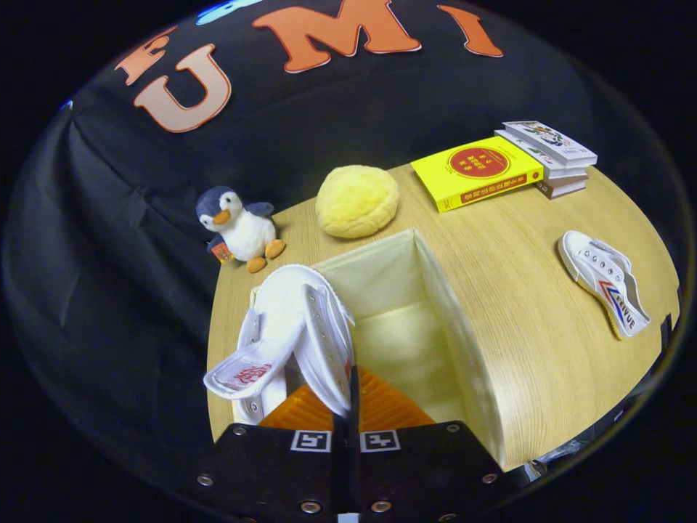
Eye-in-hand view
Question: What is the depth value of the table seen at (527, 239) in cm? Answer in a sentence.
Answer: From the lens, the table seen at (527, 239) is about 33.7 cm away.

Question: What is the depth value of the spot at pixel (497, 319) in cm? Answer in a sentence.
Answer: From the lens, the spot at pixel (497, 319) is about 28.5 cm away.

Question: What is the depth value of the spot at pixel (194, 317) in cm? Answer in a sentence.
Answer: From the lens, the spot at pixel (194, 317) is about 84.2 cm away.

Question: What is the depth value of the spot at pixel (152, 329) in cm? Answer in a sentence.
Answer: From the lens, the spot at pixel (152, 329) is about 64.0 cm away.

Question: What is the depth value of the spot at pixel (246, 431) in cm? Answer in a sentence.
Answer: From the lens, the spot at pixel (246, 431) is about 5.9 cm away.

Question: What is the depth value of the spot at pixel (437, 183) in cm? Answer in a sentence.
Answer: From the lens, the spot at pixel (437, 183) is about 43.8 cm away.

